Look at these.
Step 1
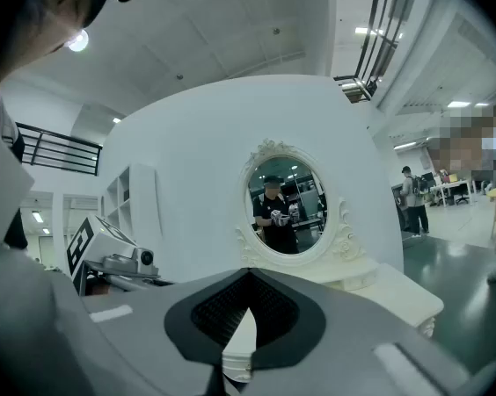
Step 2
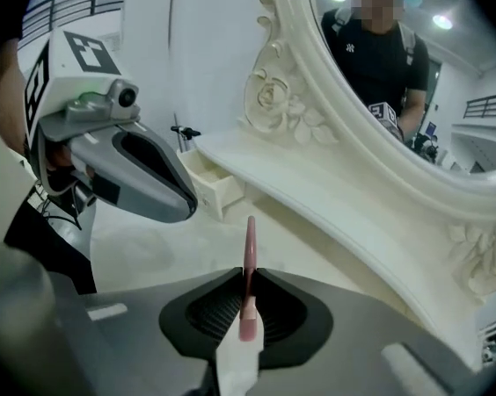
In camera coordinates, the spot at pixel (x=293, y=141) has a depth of 23.7 cm.
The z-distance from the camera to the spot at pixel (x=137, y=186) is 7.1 cm.
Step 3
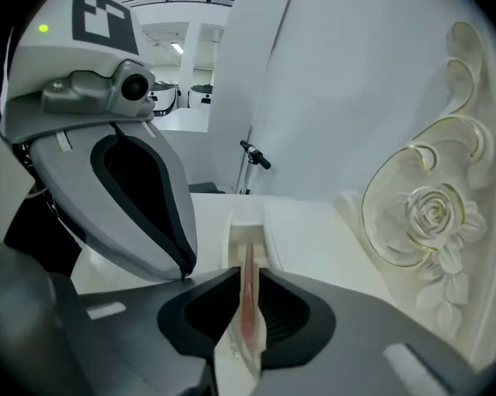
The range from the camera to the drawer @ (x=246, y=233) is 16.6 cm.
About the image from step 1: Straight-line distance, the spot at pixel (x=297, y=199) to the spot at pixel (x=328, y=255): 34.0 cm.
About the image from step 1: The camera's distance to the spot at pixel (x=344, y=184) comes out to 58.5 cm.
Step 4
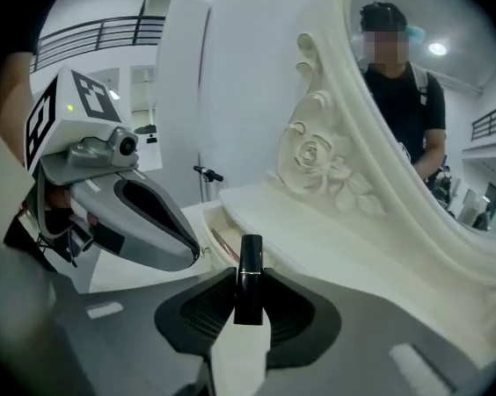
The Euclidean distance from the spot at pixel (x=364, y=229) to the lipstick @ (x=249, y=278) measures 18.9 cm.
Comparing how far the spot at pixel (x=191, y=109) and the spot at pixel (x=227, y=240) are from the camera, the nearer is the spot at pixel (x=227, y=240).
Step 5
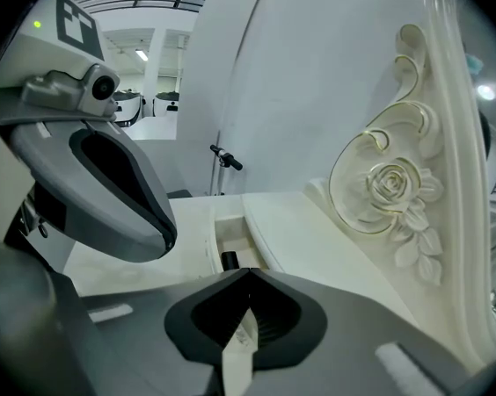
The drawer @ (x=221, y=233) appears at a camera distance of 17.5 cm.
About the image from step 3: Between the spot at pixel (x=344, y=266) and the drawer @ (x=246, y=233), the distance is 12.2 cm.
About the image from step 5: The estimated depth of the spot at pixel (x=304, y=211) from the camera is 18.9 cm.
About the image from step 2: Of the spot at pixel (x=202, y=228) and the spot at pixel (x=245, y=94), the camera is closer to the spot at pixel (x=202, y=228).
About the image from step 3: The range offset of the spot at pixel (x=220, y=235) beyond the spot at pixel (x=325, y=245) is 8.5 cm.
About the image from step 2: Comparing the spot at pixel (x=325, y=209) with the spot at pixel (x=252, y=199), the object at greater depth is the spot at pixel (x=252, y=199).
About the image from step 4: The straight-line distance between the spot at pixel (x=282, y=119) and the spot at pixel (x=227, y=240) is 30.4 cm.
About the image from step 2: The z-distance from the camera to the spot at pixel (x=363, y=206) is 15.5 cm.
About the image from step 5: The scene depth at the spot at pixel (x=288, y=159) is 31.6 cm.
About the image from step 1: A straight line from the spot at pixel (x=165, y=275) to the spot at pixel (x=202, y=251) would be 46.8 cm long.
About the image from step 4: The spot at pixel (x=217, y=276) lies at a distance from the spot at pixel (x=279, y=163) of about 24.3 cm.
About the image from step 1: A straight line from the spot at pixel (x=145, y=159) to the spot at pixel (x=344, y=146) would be 176.1 cm long.
